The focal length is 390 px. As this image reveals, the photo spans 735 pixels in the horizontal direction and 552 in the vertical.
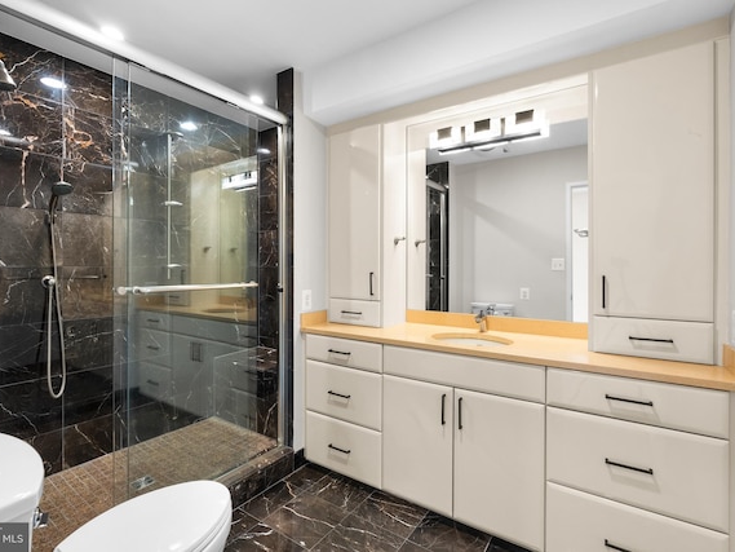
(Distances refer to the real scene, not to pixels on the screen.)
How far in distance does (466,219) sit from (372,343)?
1.05m

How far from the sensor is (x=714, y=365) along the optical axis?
1.55 m

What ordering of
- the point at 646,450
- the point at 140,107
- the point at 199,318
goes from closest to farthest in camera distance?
the point at 646,450 < the point at 140,107 < the point at 199,318

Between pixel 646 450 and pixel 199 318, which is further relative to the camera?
pixel 199 318

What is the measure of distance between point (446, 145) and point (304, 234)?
3.57ft

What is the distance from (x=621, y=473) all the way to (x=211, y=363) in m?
1.96

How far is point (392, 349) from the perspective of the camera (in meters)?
2.09

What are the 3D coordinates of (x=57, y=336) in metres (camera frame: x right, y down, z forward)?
(-1.82, 0.36, 2.19)

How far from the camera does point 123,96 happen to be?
1.66 meters

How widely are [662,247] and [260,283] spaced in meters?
2.02

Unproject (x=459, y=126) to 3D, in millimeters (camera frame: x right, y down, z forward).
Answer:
(569, -938, 2441)

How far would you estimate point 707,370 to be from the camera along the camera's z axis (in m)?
1.49

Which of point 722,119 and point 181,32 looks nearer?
point 722,119

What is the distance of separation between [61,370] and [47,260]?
65cm

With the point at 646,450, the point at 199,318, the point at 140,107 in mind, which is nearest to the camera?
the point at 646,450

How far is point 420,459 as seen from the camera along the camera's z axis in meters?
1.99

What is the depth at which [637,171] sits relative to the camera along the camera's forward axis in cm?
168

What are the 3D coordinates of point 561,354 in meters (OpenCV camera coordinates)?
(0.85, 0.35, 1.74)

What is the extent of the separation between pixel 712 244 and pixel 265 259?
215 centimetres

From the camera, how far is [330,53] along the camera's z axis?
7.38ft

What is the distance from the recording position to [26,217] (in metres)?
2.06

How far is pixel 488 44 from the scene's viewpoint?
1828 mm
